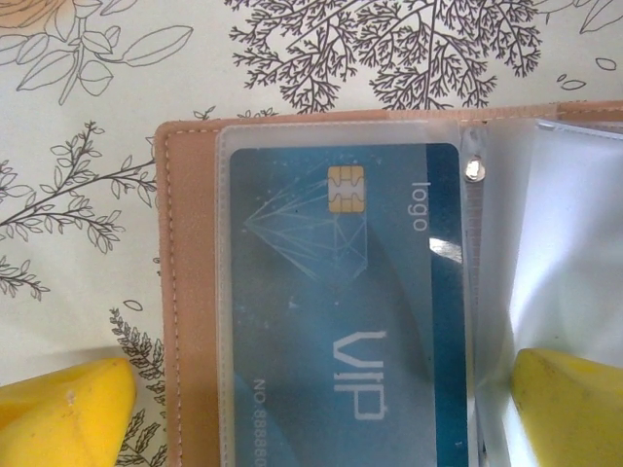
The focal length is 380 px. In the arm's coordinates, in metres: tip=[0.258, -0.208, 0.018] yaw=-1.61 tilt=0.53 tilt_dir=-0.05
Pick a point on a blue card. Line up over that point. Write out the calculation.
Blue card: pixel (348, 310)
Going straight down, the gripper lands at: (322, 372)
Offset right in the picture: about 0.006 m
Offset up in the picture: about 0.016 m
Picture right, in the arm's axes = (cos(yaw), sin(yaw)) = (cos(-1.61), sin(-1.61)) = (-0.039, -0.999)
Picture up, in the arm's axes = (-sin(yaw), cos(yaw)) = (0.999, -0.039)
Move = offset right * picture right + offset up * picture up = 0.006 * (-0.039, -0.999) + 0.016 * (0.999, -0.039) = (0.016, -0.007) m
Goal = tip + move = (0.258, -0.208) + (0.016, -0.007) = (0.274, -0.215) m
Length of the move = sqrt(0.016^2 + (-0.007)^2) = 0.017 m
Lined up to begin with (within 0.02 m)? 0.017 < 0.02, so yes
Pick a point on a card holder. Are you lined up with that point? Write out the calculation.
Card holder: pixel (187, 148)
Going straight down, the gripper lands at: (322, 372)
Offset right in the picture: about -0.034 m
Offset up in the picture: about 0.059 m
Picture right, in the arm's axes = (cos(yaw), sin(yaw)) = (cos(-1.61), sin(-1.61)) = (-0.039, -0.999)
Picture up, in the arm's axes = (-sin(yaw), cos(yaw)) = (0.999, -0.039)
Move = offset right * picture right + offset up * picture up = -0.034 * (-0.039, -0.999) + 0.059 * (0.999, -0.039) = (0.060, 0.032) m
Goal = tip + move = (0.258, -0.208) + (0.060, 0.032) = (0.318, -0.176) m
Length of the move = sqrt(0.060^2 + 0.032^2) = 0.068 m
Lined up (within 0.02 m)? 0.068 >= 0.02, so no
